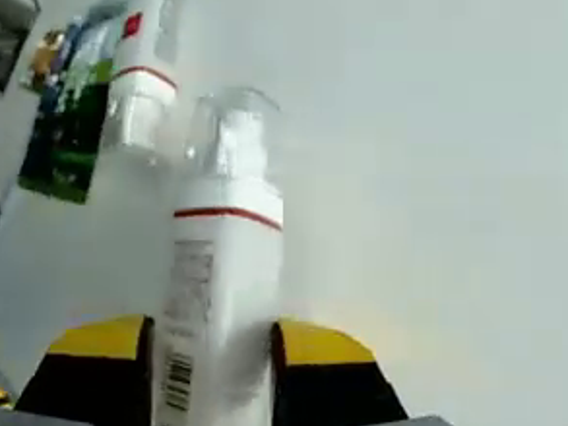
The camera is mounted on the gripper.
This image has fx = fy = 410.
Depth-wise, which is further back, the surface at [130, 310] or the pump bottle at pixel [216, 314]? The surface at [130, 310].
Depth to the surface at [113, 2], please. 25.2cm.
Can you measure the surface at [113, 2] to the pump bottle at pixel [216, 314]? 25.4cm.
What is the depth value of the surface at [332, 322]? 13.4cm.
Compared with the surface at [289, 231], is the surface at [454, 200] closer to the camera? Yep.
